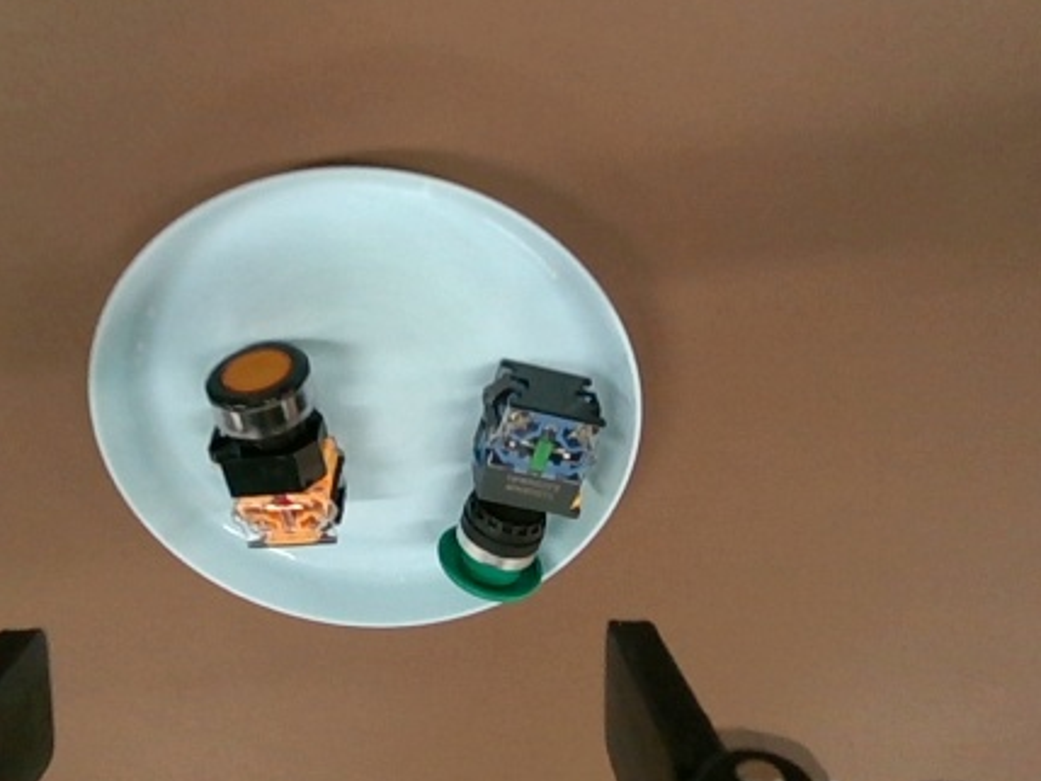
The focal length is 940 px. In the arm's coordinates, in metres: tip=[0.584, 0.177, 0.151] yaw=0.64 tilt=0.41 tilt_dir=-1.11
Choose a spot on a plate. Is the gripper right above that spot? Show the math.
Plate: pixel (404, 277)
Spot straight below the gripper: (395, 250)
Gap right in the image ≈ 0.002 m
Gap up in the image ≈ -0.010 m
Image right, in the arm's axes = (cos(yaw), sin(yaw)) = (cos(0.64), sin(0.64)) = (0.802, 0.597)
Image up, in the arm's axes = (-sin(yaw), cos(yaw)) = (-0.597, 0.802)
Move = gap right × image right + gap up × image up = 0.002 × (0.802, 0.597) + (-0.010) × (-0.597, 0.802) = (0.008, -0.007) m
Target = tip + move = (0.584, 0.177) + (0.008, -0.007) = (0.592, 0.170) m
Distance to move = √(0.008² + (-0.007)²) = 0.011 m
Lined up (within 0.02 m)? 0.011 < 0.02, so yes
